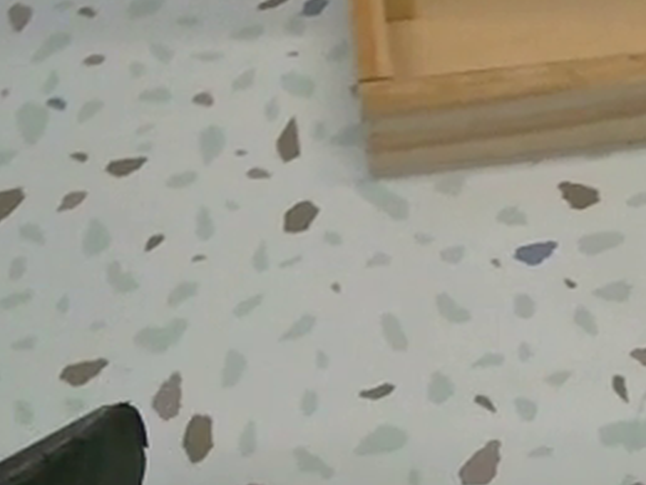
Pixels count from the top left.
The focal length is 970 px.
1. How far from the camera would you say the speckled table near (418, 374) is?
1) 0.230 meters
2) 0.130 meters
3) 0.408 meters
3
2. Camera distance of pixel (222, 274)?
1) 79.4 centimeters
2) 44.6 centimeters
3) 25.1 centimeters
2
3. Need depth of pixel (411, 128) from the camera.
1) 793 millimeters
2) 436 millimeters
2
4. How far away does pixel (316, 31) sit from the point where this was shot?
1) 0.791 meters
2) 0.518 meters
2
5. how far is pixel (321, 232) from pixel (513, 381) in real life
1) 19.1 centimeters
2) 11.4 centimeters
2
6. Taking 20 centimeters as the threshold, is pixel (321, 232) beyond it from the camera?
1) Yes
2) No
1
